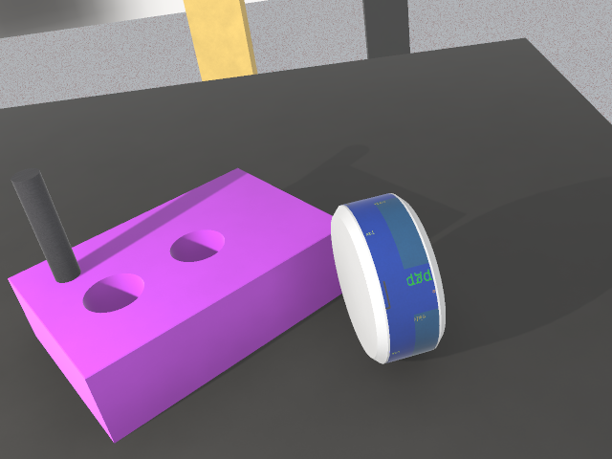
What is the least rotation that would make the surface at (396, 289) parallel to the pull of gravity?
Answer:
32 degrees
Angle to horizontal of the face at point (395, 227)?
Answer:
19 degrees
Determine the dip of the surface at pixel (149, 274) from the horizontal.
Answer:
0 degrees
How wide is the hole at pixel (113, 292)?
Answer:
34 millimetres
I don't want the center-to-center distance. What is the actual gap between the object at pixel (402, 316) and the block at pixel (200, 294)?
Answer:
5 millimetres
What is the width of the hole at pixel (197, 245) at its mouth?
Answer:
33 millimetres
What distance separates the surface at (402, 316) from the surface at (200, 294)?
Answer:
110 millimetres
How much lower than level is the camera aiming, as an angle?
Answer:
33 degrees
